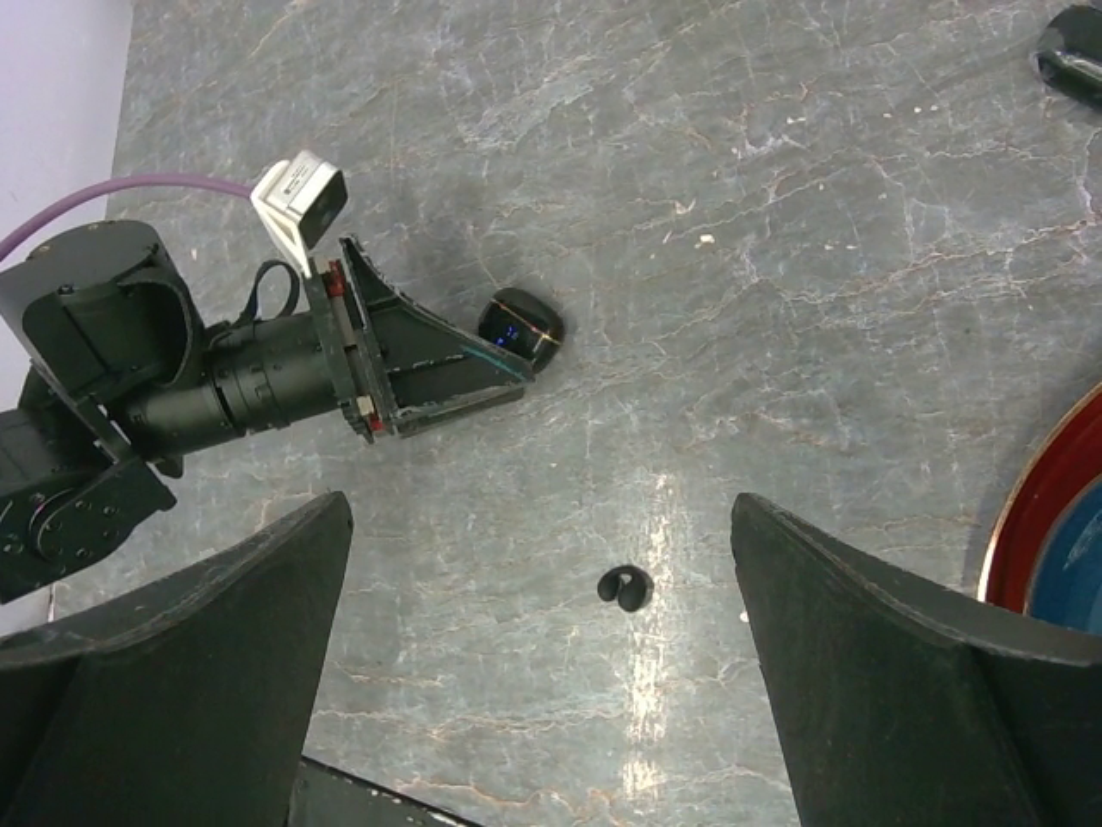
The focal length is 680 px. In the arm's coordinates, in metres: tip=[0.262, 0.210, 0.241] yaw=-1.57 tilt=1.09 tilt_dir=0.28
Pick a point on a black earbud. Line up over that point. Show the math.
Black earbud: at (625, 584)
Where the gripper would land: (751, 514)
Gap right in the image ≈ -0.067 m
Gap up in the image ≈ -0.037 m
Image right, in the arm's axes = (cos(yaw), sin(yaw)) = (cos(-1.57), sin(-1.57)) = (0.001, -1.000)
Image up, in the arm's axes = (-sin(yaw), cos(yaw)) = (1.000, 0.001)
Move = gap right · image right + gap up · image up = -0.067 · (0.001, -1.000) + (-0.037) · (1.000, 0.001) = (-0.037, 0.067) m
Target = tip + move = (0.262, 0.210) + (-0.037, 0.067) = (0.225, 0.277) m
Distance to move = √((-0.037)² + 0.067²) = 0.077 m
Lined up before moving (within 0.02 m)? 0.077 ≥ 0.02, so no
